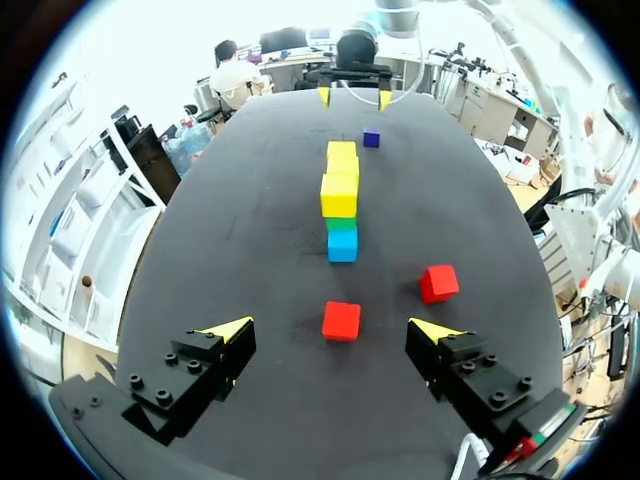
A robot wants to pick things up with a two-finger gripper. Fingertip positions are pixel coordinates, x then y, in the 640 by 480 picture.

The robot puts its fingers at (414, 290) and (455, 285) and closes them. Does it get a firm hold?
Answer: Yes

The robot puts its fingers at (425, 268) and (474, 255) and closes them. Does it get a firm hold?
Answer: No

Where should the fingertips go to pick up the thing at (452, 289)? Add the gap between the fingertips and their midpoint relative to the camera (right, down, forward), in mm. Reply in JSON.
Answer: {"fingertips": [[423, 263], [447, 313]], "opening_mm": 65, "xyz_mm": [116, 47, 208]}

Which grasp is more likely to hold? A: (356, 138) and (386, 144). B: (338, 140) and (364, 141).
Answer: A

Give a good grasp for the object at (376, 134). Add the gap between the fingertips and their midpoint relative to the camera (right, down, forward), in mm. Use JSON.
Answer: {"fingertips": [[358, 140], [384, 142]], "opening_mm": 50, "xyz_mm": [79, -199, 365]}

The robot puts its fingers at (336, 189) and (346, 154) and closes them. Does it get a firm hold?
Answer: No

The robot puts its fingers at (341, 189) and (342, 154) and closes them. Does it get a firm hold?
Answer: No

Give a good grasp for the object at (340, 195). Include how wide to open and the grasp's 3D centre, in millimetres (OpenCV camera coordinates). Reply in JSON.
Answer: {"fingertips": [[318, 186], [367, 188]], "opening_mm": 53, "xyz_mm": [14, -62, 221]}

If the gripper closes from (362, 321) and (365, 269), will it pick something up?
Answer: No

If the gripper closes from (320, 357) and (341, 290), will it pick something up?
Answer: Yes

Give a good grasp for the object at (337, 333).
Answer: [[314, 321], [368, 326]]

